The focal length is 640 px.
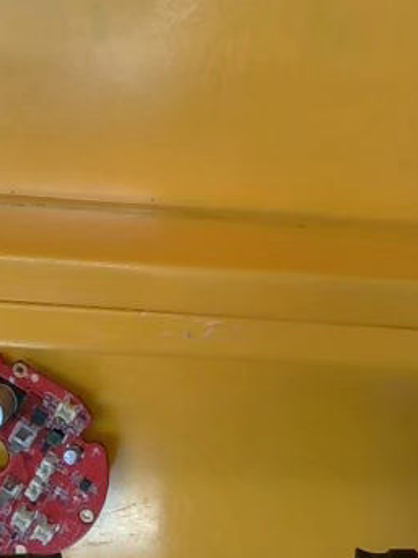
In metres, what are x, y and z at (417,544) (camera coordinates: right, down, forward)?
(0.097, 0.124, 0.298)

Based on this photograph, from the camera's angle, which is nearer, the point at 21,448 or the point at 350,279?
the point at 350,279

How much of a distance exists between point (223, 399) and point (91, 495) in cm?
6.9

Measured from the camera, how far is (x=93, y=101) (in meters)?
0.24

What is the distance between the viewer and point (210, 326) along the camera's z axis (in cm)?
19.6

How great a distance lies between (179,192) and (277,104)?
50mm

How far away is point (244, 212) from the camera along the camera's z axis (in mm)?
250

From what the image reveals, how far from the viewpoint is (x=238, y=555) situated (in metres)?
0.30

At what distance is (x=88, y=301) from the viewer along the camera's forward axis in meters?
0.19

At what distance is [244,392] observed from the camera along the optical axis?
27.4cm

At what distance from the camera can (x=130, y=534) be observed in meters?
0.29

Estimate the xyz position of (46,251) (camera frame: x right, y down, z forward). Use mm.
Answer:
(-49, -8, 194)

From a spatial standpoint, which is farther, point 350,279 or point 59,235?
point 59,235

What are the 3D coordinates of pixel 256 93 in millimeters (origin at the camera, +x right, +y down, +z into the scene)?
(18, -69, 238)

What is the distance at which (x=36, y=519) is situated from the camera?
10.84 inches

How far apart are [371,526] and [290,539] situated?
0.124 ft

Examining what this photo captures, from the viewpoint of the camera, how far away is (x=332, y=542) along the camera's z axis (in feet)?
0.97

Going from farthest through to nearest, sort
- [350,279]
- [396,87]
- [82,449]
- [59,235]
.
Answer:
[82,449], [396,87], [59,235], [350,279]

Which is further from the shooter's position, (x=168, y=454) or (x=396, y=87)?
(x=168, y=454)

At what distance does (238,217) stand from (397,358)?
8.5 cm

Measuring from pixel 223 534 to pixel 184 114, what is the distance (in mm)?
189

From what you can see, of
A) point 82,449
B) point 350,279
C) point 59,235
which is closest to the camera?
point 350,279

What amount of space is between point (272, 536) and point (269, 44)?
21.4cm
